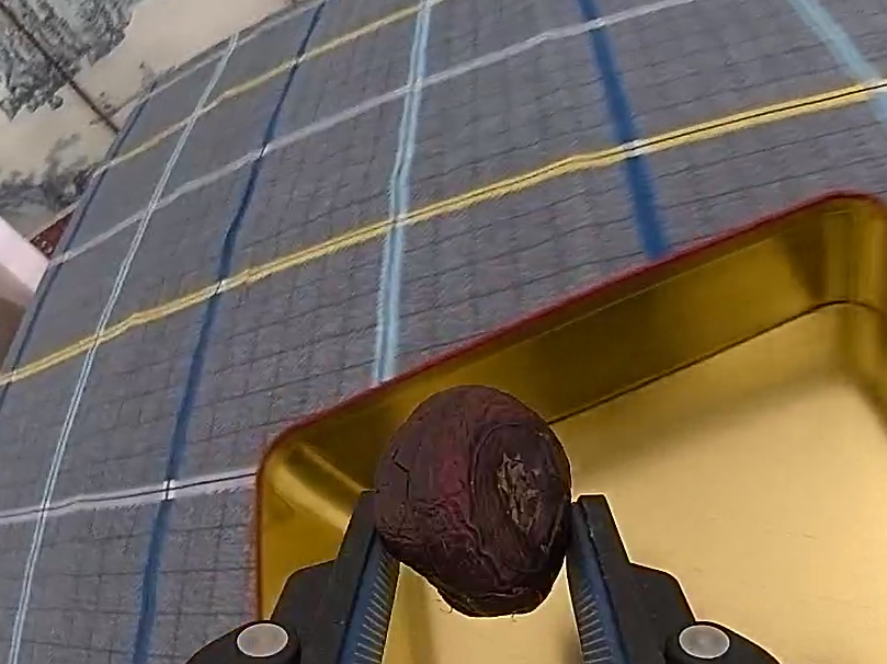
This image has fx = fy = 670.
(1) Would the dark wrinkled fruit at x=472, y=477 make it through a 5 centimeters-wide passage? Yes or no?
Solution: Yes
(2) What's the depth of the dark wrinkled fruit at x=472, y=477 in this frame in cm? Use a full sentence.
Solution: The photo places the dark wrinkled fruit at x=472, y=477 at a depth of 10.1 centimeters.
